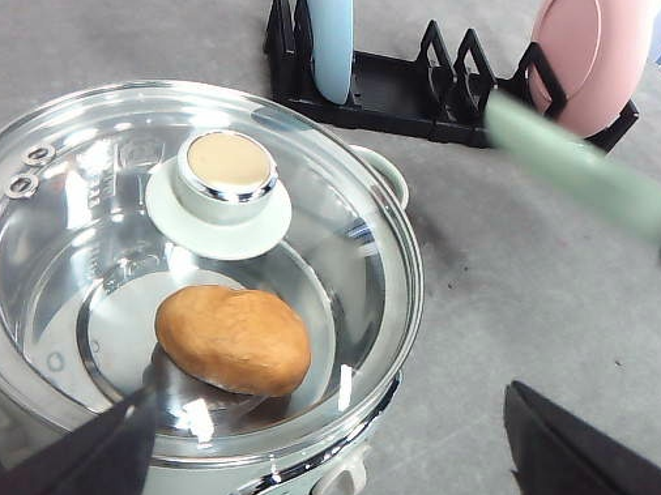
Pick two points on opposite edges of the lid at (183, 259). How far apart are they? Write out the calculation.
Actual size ≈ 19.2 cm
Edge pixels: (148, 379), (232, 92)
Size in pixels = √((232 − 148)² + (379 − 92)²) = 299 px
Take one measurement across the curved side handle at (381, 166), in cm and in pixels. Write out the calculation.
Actual size ≈ 4.9 cm
Edge pixels: (363, 146), (408, 197)
Size in pixels = √((408 − 363)² + (197 − 146)²) = 68 px
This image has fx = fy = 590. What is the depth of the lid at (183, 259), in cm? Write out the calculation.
Distance = focal length × actual size / size in pixels = 590 × 19.2 / 299 = 37.9 cm
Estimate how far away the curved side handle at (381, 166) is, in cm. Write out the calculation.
Distance = focal length × actual size / size in pixels = 590 × 4.9 / 68 = 42.5 cm
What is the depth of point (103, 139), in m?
0.350
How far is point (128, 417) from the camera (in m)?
0.109
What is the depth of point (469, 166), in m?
0.660
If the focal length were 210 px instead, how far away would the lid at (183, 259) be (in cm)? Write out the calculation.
Distance = focal length × actual size / size in pixels = 210 × 19.2 / 299 = 13.5 cm
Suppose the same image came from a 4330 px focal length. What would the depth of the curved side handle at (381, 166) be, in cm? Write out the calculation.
Distance = focal length × actual size / size in pixels = 4330 × 4.9 / 68 = 312.0 cm
